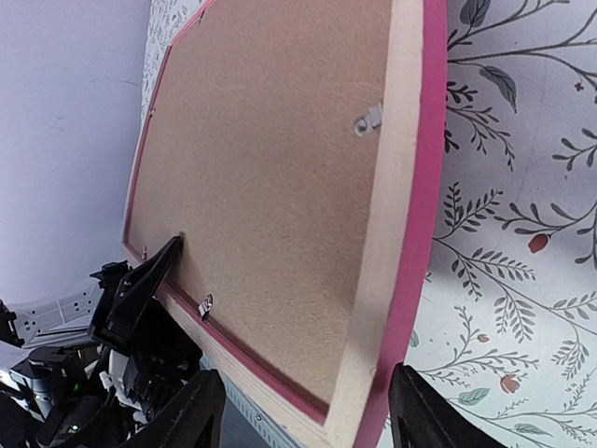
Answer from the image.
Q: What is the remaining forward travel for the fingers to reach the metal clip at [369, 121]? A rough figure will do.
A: 6 centimeters
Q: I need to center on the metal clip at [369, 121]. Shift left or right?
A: right
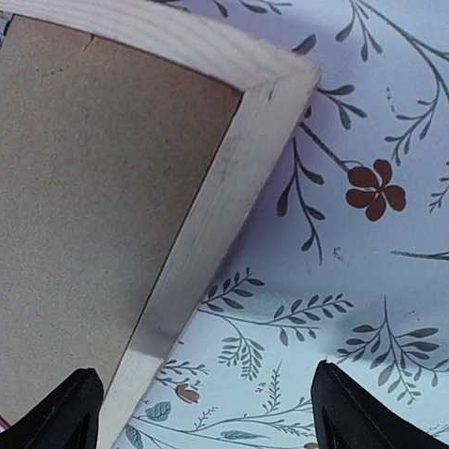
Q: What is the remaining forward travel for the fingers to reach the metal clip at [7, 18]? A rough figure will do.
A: 7 centimeters
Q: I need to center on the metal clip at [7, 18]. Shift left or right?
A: left
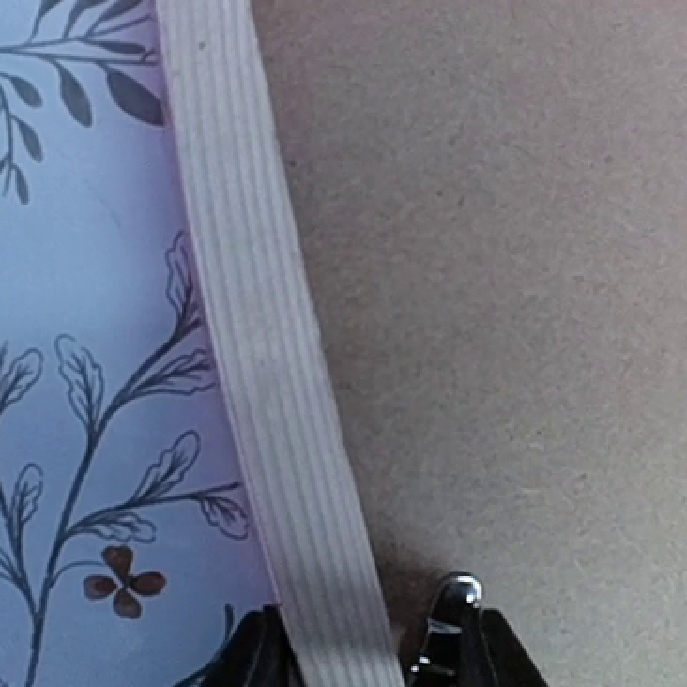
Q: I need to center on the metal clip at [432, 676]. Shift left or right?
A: right
